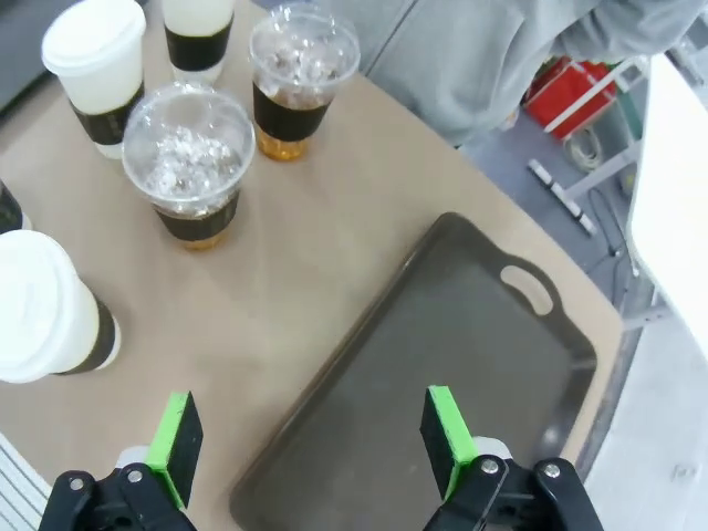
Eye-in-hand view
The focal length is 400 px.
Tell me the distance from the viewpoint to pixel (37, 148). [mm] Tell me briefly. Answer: Somewhere near 332 millimeters.
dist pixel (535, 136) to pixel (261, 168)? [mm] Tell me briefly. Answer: Best guess: 1971 millimeters.
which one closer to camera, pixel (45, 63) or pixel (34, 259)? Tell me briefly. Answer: pixel (34, 259)
